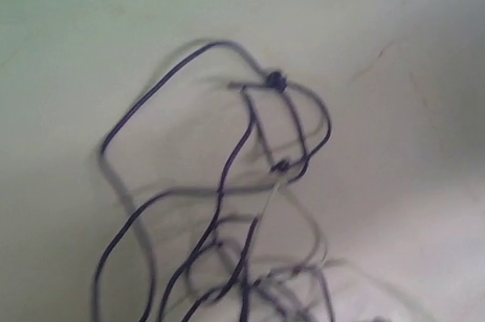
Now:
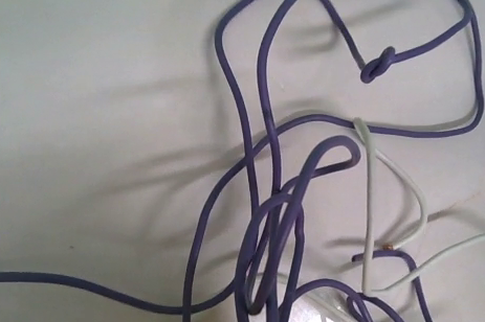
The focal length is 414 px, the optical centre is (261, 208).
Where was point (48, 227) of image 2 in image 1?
[44, 311]
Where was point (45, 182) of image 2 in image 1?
[39, 284]
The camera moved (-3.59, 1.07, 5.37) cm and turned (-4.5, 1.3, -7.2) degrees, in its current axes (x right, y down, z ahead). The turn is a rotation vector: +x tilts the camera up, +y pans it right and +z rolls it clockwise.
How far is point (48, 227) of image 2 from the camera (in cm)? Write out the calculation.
In image 1: (44, 311)
Lens distortion: small
Corrected for the turn = (44, 311) rotated by (4.5, -1.3, 7.2) degrees = (26, 250)
Disparity in y = 250 - 227 = 23 px
Pixels from centre = 250 - 208 = 42 px
Depth = (focal length * move down - pixels from centre * move ahead) / disparity = (414 * 1.07 - 42 * 5.37) / 23 = (442.98 - 225.54) / 23 = 217.44 / 23 = 9.5 cm
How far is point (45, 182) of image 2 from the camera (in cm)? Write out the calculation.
In image 1: (39, 284)
Lens distortion: small
Corrected for the turn = (39, 284) rotated by (4.5, -1.3, 7.2) degrees = (23, 223)
Disparity in y = 223 - 182 = 41 px
Pixels from centre = 223 - 208 = 15 px
Depth = (focal length * move down - pixels from centre * move ahead) / disparity = (414 * 1.07 - 15 * 5.37) / 41 = (442.98 - 80.55) / 41 = 362.43 / 41 = 8.8 cm
